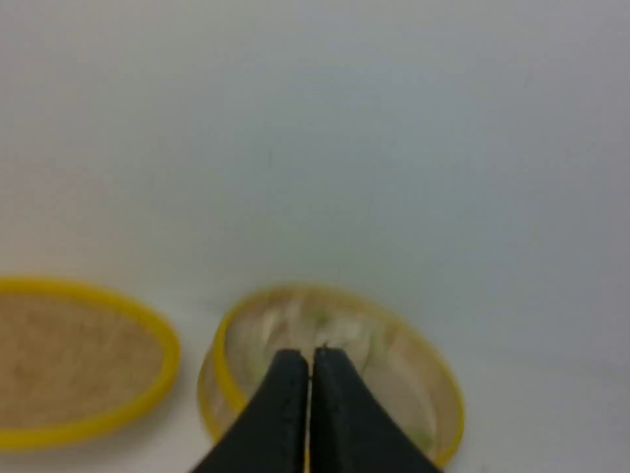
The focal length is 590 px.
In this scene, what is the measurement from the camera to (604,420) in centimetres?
78.1

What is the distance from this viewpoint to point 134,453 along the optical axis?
1.601 feet

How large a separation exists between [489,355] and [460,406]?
0.23 meters

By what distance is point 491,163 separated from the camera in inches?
24.05

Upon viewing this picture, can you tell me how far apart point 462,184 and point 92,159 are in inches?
14.42

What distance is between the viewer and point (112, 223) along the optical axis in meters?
0.59

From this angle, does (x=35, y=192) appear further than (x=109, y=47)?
Yes

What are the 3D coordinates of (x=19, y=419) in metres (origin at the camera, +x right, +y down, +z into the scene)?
(-0.211, 0.131, 0.419)

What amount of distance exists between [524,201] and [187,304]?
1.263 ft

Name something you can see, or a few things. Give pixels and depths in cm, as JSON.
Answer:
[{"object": "basket", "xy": [441, 388], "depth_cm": 61.8}]

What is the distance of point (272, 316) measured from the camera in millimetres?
619

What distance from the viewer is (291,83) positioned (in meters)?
0.53

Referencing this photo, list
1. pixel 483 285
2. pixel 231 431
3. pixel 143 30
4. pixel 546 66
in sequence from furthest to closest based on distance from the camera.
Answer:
pixel 483 285 > pixel 546 66 > pixel 143 30 > pixel 231 431

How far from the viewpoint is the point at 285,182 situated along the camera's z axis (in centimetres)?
58.9

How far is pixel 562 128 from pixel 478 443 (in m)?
0.34

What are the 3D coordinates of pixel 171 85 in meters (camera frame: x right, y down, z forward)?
(-0.124, -0.131, 0.514)

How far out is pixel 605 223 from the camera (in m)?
0.68

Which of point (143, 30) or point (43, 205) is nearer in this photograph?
point (143, 30)
